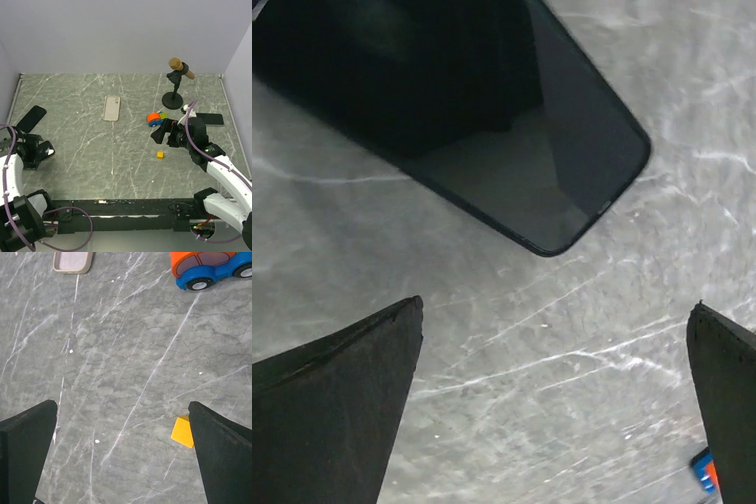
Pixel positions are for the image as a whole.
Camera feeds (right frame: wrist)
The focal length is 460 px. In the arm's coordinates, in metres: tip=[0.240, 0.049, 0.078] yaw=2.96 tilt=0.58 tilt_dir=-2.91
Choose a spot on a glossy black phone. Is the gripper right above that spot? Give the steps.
Glossy black phone: at (476, 116)
Spot straight below the gripper: (483, 219)
Gap right in the image ≈ 0.002 m
Gap up in the image ≈ 0.044 m
Image right, in the arm's axes = (cos(yaw), sin(yaw)) = (cos(2.96), sin(2.96)) = (-0.984, 0.181)
Image up, in the arm's axes = (-sin(yaw), cos(yaw)) = (-0.181, -0.984)
Move = gap right × image right + gap up × image up = 0.002 × (-0.984, 0.181) + 0.044 × (-0.181, -0.984) = (-0.010, -0.043) m
New position = tip + move = (0.240, 0.049) + (-0.010, -0.043) = (0.230, 0.006) m
Distance to move = √((-0.010)² + (-0.043)²) = 0.044 m
Lined up (within 0.02 m)? 0.044 ≥ 0.02, so no
